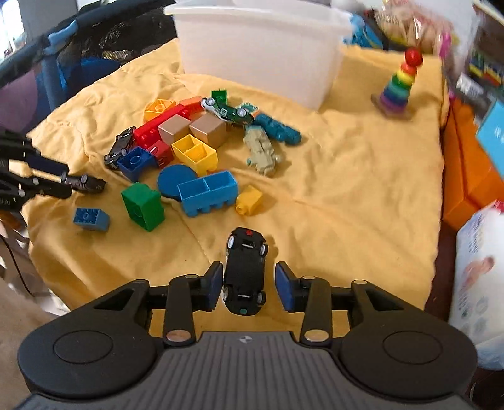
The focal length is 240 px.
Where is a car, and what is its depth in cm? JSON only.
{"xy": [244, 295], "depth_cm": 13.9}
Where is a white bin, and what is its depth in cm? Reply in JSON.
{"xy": [282, 47], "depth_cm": 23.2}
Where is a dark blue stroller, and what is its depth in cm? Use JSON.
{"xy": [88, 46], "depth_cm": 73.6}
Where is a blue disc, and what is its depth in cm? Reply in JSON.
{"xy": [172, 175], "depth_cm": 21.6}
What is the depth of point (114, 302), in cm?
7.2
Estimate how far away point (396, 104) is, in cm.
30.6
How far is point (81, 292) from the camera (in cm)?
15.0
